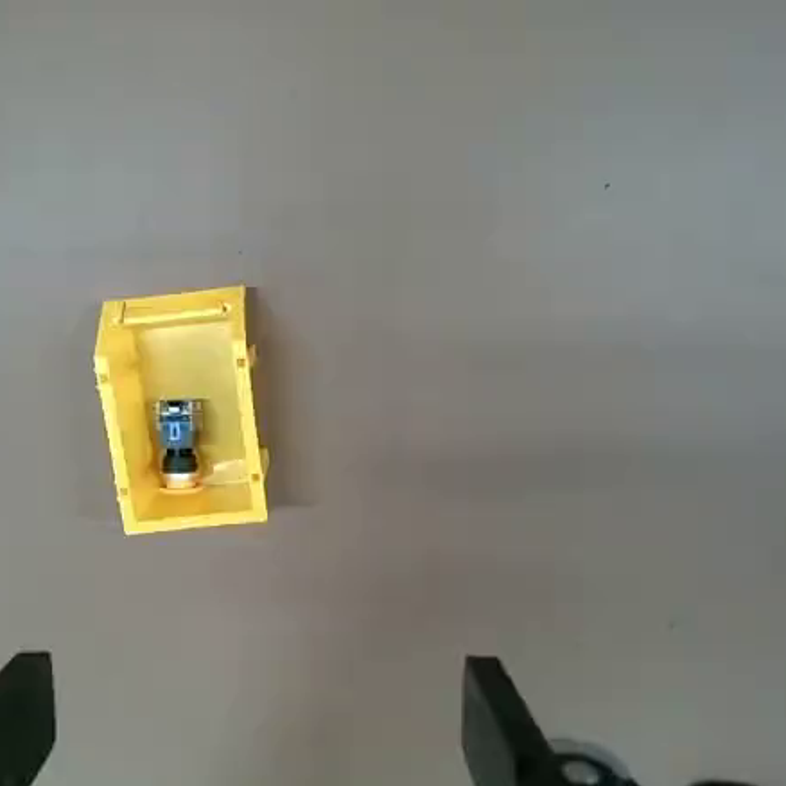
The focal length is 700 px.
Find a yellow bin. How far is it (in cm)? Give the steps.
Pixel: (130, 494)
Edge pixels: (167, 295), (195, 528)
Span in the image = sqrt((195 - 167)^2 + (528 - 295)^2) = 235 px
True span ≈ 18.6 cm
Distance from the camera = focal length * true span / span in the image = 700 * 18.6 / 235 = 55.4 cm
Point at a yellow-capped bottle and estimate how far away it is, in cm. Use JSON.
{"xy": [176, 444], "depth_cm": 56.1}
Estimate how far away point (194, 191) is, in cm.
55.8
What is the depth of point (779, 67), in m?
0.531
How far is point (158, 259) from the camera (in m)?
0.571
